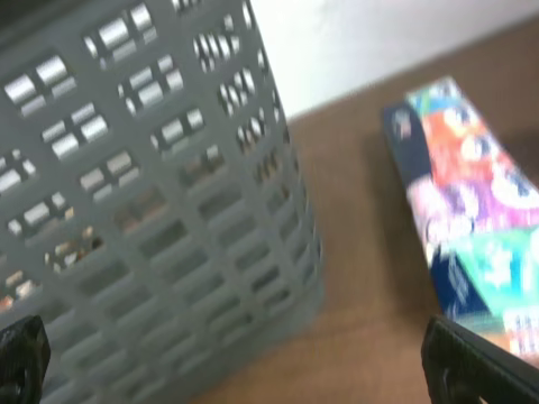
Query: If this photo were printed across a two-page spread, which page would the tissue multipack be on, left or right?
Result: right
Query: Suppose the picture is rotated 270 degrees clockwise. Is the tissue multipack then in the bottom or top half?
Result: top
